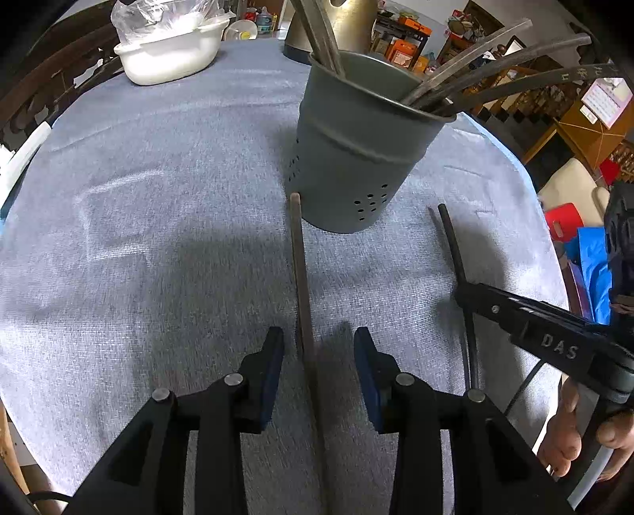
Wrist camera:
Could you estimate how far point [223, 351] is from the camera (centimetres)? 11.7 cm
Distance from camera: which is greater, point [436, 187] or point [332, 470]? Point [436, 187]
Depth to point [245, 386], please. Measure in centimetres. 7.6 cm
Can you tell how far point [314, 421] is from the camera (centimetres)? 11.2 cm
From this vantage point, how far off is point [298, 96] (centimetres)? 23.8 cm
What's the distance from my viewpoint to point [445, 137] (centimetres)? 29.3 cm
